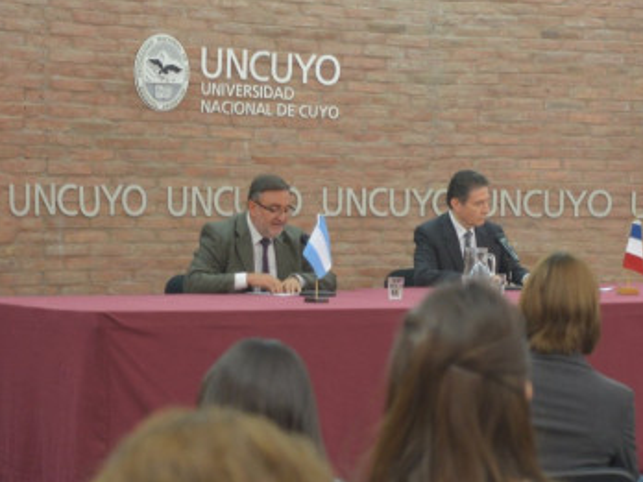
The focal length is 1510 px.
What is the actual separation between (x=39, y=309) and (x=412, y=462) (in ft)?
13.0

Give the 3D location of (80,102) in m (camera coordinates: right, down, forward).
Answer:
(-1.24, -0.72, 7.98)

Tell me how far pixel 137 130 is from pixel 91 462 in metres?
2.97

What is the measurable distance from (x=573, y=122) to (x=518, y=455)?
7462 millimetres

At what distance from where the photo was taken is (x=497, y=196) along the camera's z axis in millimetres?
9111

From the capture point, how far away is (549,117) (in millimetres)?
9231

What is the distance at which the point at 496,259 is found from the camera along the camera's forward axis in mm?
7764

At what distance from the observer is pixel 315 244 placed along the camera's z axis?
21.2ft

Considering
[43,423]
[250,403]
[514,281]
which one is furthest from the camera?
[514,281]

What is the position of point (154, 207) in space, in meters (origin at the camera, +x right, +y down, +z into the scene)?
(-0.89, -0.18, 8.21)

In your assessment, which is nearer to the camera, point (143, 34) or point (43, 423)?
point (43, 423)

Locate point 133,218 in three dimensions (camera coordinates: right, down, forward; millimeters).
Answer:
(-995, -115, 8158)

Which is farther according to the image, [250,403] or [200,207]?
[200,207]

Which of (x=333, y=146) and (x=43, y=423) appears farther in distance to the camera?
(x=333, y=146)

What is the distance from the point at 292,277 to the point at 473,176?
4.30 ft

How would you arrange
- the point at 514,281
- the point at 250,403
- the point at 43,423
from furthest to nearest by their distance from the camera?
the point at 514,281, the point at 43,423, the point at 250,403

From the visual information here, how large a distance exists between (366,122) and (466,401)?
6956 millimetres

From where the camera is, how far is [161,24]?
8.25 metres

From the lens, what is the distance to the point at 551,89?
923cm

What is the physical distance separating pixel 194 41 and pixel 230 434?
7.33 metres

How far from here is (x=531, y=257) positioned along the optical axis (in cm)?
916

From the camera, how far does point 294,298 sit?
6.26 meters

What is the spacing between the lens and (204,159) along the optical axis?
8.35 metres
